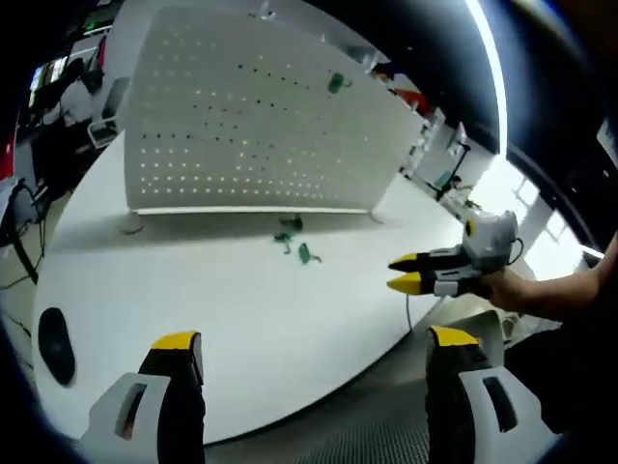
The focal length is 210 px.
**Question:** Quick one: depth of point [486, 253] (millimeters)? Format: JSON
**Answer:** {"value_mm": 185}

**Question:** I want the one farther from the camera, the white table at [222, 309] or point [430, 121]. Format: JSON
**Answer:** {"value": "point [430, 121]"}

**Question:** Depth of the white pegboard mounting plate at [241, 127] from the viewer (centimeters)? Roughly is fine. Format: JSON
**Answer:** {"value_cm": 30}

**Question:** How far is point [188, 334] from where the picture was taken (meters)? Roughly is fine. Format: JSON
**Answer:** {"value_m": 0.09}

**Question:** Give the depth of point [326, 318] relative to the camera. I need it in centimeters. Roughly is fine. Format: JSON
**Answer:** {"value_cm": 30}

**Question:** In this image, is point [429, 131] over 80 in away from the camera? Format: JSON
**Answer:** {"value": true}

